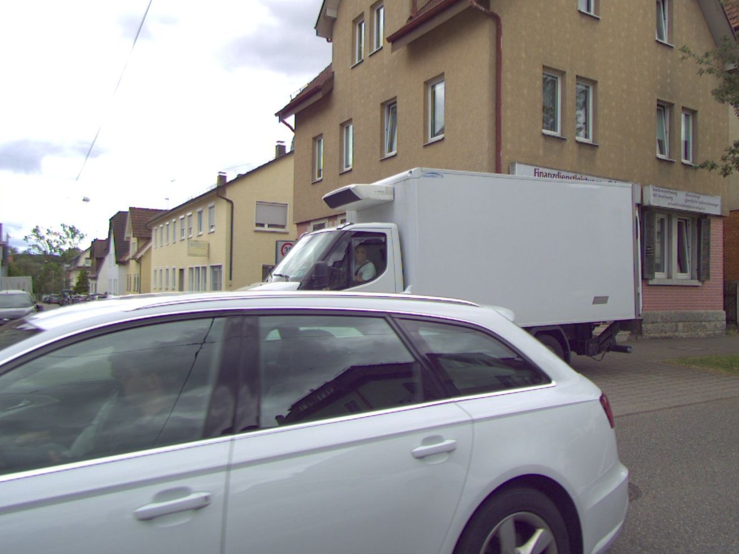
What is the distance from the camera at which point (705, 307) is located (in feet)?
53.5

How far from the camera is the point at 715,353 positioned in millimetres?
11700

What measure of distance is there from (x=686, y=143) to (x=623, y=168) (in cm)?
327

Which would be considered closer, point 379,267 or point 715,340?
point 379,267

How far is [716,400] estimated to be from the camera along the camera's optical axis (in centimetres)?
747

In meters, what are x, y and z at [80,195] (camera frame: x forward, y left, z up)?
(29.45, 15.54, 4.21)

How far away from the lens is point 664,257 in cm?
1548

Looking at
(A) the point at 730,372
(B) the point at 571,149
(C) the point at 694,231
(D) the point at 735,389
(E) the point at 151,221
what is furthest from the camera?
(E) the point at 151,221

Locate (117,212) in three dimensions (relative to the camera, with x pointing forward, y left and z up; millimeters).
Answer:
(63496, 29242, 7142)

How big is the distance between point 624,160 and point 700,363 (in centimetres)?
590

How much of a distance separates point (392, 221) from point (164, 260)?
114ft

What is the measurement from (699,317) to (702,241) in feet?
6.84

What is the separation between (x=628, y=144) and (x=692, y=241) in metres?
3.80

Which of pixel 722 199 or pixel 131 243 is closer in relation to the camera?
pixel 722 199

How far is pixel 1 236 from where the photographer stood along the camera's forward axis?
203 ft

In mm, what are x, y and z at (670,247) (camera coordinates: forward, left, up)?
(15436, -8229, 792)

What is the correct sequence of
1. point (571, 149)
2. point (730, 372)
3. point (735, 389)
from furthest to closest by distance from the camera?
point (571, 149)
point (730, 372)
point (735, 389)

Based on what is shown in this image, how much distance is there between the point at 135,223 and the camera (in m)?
50.0

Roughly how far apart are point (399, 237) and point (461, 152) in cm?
554

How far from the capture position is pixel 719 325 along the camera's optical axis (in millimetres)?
16889

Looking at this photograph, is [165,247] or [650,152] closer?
[650,152]

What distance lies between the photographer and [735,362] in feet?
34.1

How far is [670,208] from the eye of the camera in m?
15.5
